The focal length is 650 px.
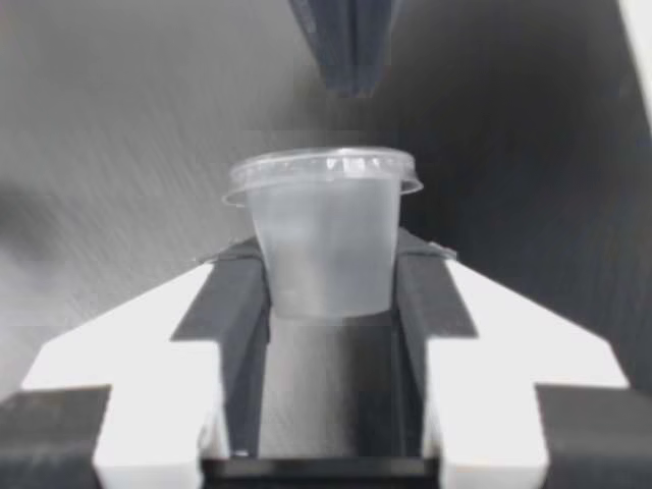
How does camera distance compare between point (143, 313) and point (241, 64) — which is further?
point (241, 64)

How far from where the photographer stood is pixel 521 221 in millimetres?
169

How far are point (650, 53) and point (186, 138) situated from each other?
5.29 inches

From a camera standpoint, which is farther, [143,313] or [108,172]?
[108,172]

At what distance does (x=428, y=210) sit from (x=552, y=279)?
0.119 ft

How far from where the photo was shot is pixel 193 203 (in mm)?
192

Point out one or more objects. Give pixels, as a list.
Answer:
- cup (323,218)

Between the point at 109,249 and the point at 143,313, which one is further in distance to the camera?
the point at 109,249

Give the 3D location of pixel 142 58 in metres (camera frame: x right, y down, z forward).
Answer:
(-0.063, -0.068, 0.225)

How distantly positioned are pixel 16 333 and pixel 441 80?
14.4 centimetres

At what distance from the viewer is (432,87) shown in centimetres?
18.6

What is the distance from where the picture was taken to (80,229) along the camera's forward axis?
0.20 m

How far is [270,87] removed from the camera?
20.2 centimetres

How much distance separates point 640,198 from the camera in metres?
0.16

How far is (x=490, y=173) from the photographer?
0.569 feet

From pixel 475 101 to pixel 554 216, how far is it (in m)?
0.04

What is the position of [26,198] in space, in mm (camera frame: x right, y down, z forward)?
(-98, -18, 214)

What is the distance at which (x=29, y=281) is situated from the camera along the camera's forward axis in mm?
198
